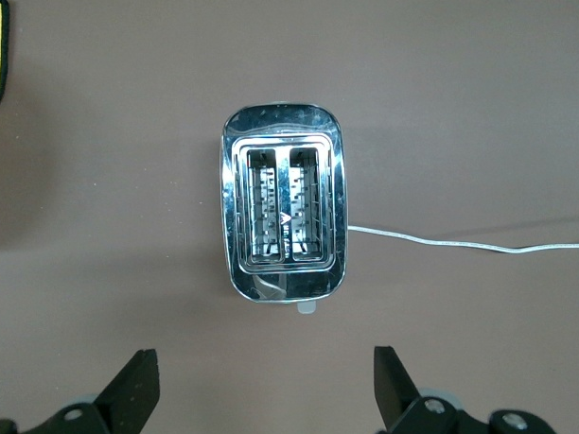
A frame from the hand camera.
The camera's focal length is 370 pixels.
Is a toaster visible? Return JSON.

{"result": true}

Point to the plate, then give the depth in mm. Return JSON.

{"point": null, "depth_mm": null}

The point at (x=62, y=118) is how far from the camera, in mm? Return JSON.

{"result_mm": 611}

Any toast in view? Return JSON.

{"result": false}

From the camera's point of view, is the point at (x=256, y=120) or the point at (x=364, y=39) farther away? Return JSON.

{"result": "point at (x=364, y=39)"}

